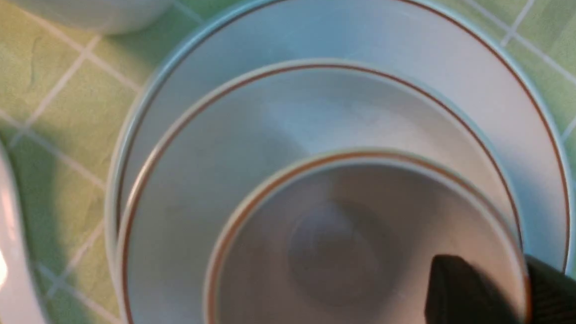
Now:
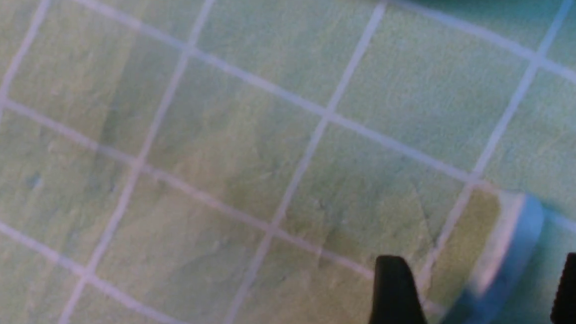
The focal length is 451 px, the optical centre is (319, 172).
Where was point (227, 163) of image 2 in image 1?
out of view
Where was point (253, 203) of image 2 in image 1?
out of view
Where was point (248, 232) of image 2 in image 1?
out of view
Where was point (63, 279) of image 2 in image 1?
out of view
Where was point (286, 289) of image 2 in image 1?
out of view
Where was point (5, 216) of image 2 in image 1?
out of view
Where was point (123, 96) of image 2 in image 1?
out of view
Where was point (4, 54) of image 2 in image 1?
out of view
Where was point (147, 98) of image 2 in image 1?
out of view
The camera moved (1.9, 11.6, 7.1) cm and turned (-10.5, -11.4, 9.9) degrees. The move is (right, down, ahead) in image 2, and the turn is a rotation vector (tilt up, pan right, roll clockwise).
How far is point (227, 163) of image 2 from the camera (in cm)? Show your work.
Same point in image 1: out of view, so can't triangulate
Depth by eye ≈ 13.5 cm
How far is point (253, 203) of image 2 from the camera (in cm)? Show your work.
Same point in image 1: out of view, so can't triangulate
Depth by eye ≈ 13.6 cm
